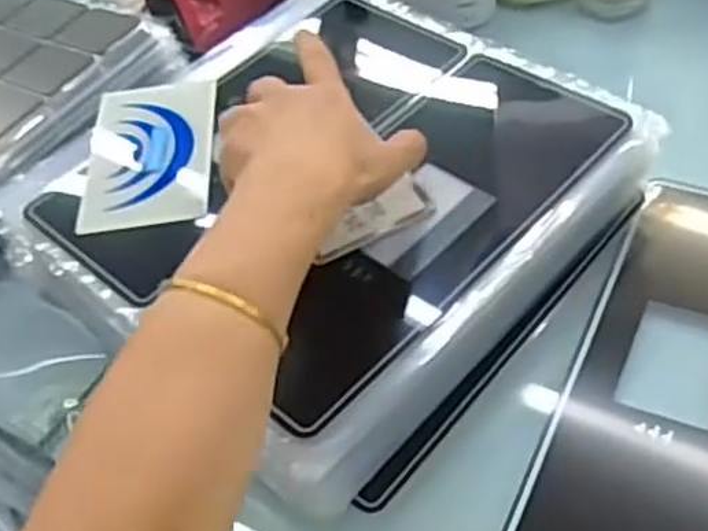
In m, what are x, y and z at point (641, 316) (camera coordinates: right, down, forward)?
(0.179, 0.032, 0.520)

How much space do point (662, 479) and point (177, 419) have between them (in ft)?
0.882

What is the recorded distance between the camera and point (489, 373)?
0.512 metres

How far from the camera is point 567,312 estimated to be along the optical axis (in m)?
0.532

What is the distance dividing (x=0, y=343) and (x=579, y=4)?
0.538 meters

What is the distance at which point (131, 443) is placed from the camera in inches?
12.54

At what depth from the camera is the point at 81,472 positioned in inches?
11.99

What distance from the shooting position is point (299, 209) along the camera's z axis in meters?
0.403

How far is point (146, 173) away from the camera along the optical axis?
0.574 m

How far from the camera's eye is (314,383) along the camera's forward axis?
0.531 m

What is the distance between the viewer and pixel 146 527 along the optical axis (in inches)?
11.94

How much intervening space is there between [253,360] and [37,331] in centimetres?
29.7

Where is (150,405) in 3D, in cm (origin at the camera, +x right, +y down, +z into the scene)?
(-7.4, 5.2, 33.0)

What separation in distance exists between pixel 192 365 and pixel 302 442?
9.9 cm

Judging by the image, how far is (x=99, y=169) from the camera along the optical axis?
57.3 cm

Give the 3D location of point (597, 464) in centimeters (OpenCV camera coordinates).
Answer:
(13.6, 11.1, 46.7)

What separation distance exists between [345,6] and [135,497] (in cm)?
44.8

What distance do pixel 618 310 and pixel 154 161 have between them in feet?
1.023
